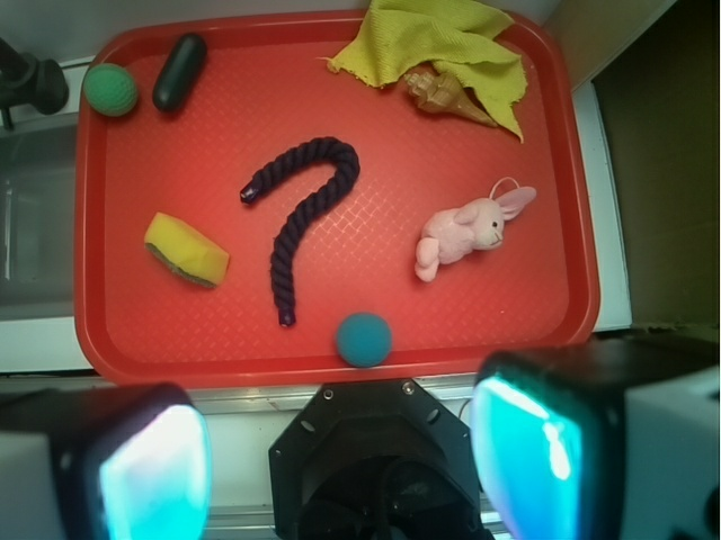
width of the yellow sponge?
1.3 inches.

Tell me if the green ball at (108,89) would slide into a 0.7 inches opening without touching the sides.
No.

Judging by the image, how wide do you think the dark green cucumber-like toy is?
1.1 inches.

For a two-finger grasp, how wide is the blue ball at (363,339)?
1.6 inches.

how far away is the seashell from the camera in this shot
11.1 inches.

